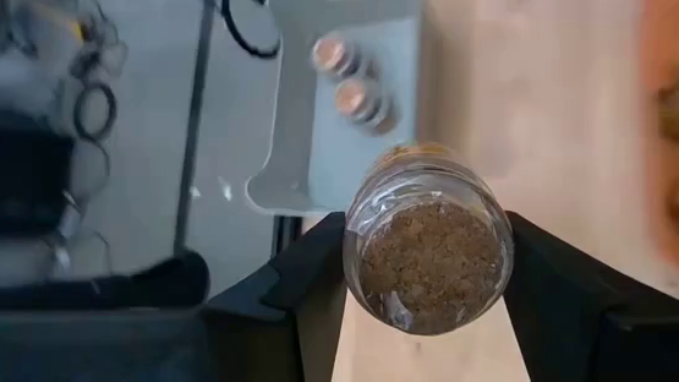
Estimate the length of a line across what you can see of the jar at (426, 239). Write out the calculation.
Physical span ≈ 3.8 cm
Edge pixels: (361, 305), (483, 183)
Span in the image = √((483 − 361)² + (305 − 183)²) = 173 px
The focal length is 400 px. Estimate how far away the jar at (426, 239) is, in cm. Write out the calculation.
Distance = focal length × physical span / span in the image = 400 × 3.8 / 173 = 8.8 cm
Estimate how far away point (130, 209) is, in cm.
173.5
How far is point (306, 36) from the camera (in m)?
0.370
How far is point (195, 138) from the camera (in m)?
1.628
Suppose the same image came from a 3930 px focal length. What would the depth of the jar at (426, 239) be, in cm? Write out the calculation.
Distance = focal length × physical span / span in the image = 3930 × 3.8 / 173 = 86.3 cm
